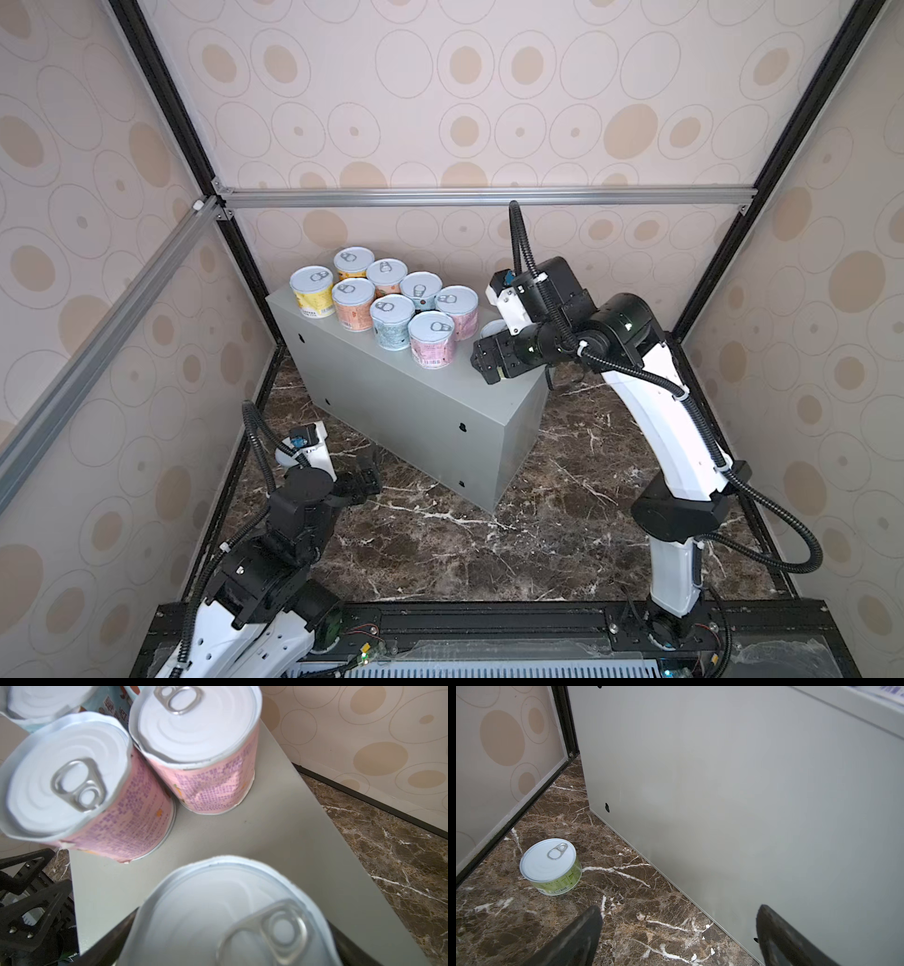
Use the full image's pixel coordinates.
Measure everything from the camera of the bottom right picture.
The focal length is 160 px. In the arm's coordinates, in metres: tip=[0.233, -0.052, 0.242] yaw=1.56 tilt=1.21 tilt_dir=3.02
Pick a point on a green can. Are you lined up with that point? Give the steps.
Green can: at (550, 865)
Going straight down, the gripper lands at: (638, 956)
Offset right in the picture ≈ -0.163 m
Offset up in the picture ≈ 0.105 m
Picture right, in the arm's axes = (cos(yaw), sin(yaw)) = (cos(1.56), sin(1.56)) = (0.011, 1.000)
Picture up, in the arm's axes = (-sin(yaw), cos(yaw)) = (-1.000, 0.011)
Move = offset right · picture right + offset up · picture up = -0.163 · (0.011, 1.000) + 0.105 · (-1.000, 0.011) = (-0.107, -0.162) m
Target = tip + move = (0.233, -0.052) + (-0.107, -0.162) = (0.126, -0.214) m
Distance to move = √((-0.107)² + (-0.162)²) = 0.194 m
Lined up (within 0.02 m)? 0.194 ≥ 0.02, so no
